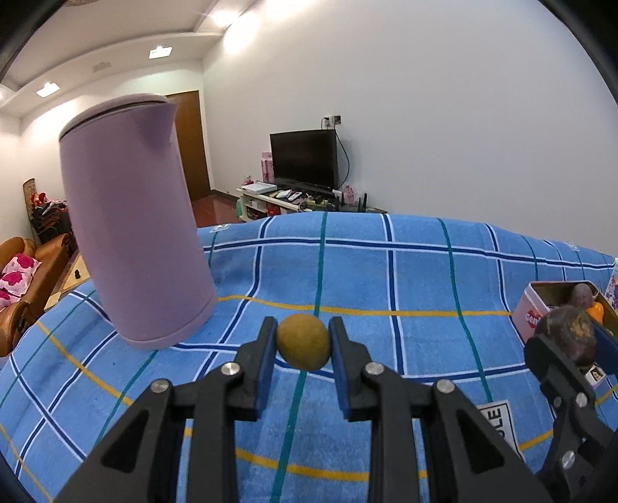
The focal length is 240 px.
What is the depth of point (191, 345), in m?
0.19
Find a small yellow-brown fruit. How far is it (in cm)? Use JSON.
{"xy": [303, 339], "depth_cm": 9.9}
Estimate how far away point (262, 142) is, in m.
2.29
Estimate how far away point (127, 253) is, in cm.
15.2
